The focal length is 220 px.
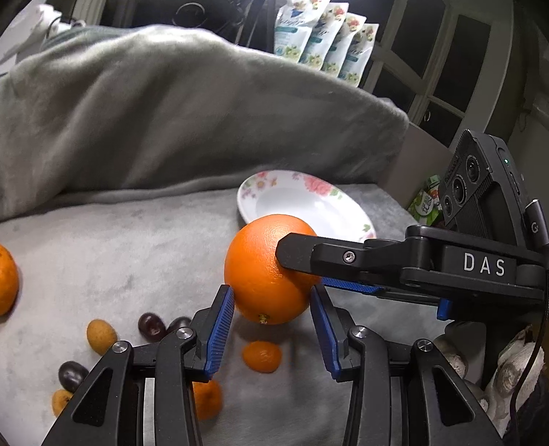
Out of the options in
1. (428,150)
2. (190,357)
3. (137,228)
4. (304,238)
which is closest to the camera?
(190,357)

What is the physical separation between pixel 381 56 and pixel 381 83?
0.217 meters

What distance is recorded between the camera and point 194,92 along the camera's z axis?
0.208 m

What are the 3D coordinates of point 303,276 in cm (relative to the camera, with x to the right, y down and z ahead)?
(1.6, 2.9, 11.8)

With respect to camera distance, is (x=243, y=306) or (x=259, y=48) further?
(x=259, y=48)

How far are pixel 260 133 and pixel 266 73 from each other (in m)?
0.084

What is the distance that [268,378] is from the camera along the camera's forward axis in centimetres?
13.6

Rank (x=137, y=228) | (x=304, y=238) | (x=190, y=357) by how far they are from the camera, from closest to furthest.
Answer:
(x=190, y=357)
(x=304, y=238)
(x=137, y=228)

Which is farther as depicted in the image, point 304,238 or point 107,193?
point 107,193

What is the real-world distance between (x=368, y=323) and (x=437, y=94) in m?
2.165

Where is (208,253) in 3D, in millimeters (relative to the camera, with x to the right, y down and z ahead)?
(-66, 30, 214)

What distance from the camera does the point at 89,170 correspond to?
0.194 metres

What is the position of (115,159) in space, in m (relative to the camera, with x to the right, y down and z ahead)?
(-0.190, -0.079, 0.210)

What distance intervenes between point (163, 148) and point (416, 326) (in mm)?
365

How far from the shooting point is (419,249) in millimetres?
62

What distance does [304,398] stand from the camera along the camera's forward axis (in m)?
0.127

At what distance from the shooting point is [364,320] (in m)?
0.197

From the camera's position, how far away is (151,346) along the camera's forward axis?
2.61 inches

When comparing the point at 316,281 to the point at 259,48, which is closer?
the point at 316,281

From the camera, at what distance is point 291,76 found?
0.813 ft

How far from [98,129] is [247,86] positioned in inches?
6.87

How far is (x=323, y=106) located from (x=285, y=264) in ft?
0.927

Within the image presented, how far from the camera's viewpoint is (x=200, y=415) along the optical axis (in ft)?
0.293
